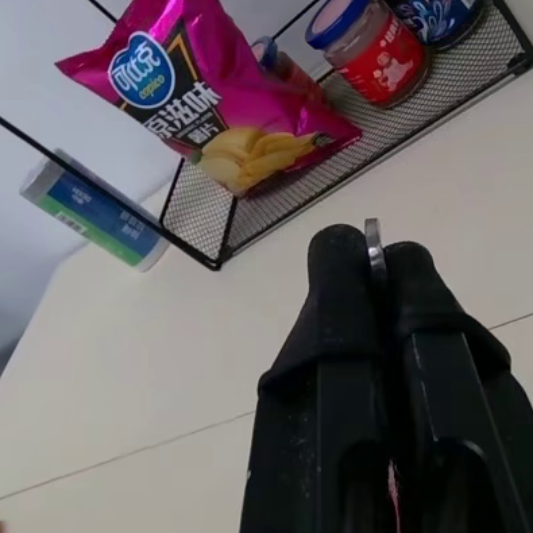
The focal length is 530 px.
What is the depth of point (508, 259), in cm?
24.8
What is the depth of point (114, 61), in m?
0.372
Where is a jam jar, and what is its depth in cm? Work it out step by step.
Position in the image: (367, 43)
Opposite edges: (326, 1), (414, 89)
Size in pixels = sqrt((414 - 326)^2 + (89 - 1)^2) = 124 px
Actual size ≈ 9.1 cm
Distance = focal length * actual size / size in pixels = 530 * 9.1 / 124 = 38.9 cm
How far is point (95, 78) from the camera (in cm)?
38.1
